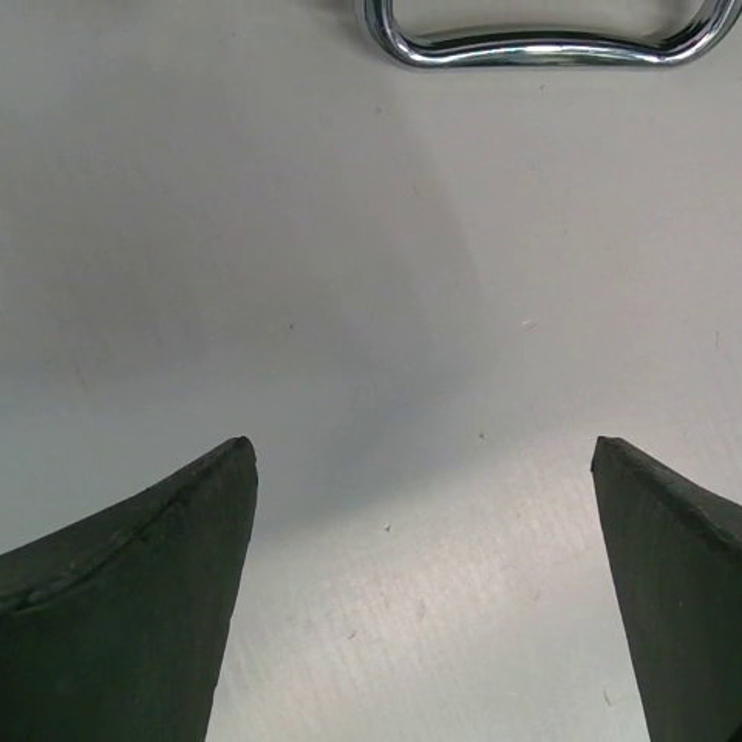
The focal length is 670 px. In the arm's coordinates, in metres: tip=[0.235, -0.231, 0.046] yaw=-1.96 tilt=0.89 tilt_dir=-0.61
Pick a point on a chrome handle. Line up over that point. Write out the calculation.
Chrome handle: at (512, 47)
Going straight down, the gripper lands at: (388, 433)
Error right in the image ~ 0.035 m
Error up in the image ~ 0.109 m
Image right, in the arm's axes = (cos(yaw), sin(yaw)) = (cos(-1.96), sin(-1.96)) = (-0.379, -0.925)
Image up, in the arm's axes = (-sin(yaw), cos(yaw)) = (0.925, -0.379)
Move = error right * image right + error up * image up = 0.035 * (-0.379, -0.925) + 0.109 * (0.925, -0.379) = (0.088, -0.074) m
Target = tip + move = (0.235, -0.231) + (0.088, -0.074) = (0.323, -0.305) m
Distance to move = sqrt(0.088**2 + (-0.074)**2) = 0.115 m
Lined up already (within 0.02 m)? 0.115 >= 0.02, so no
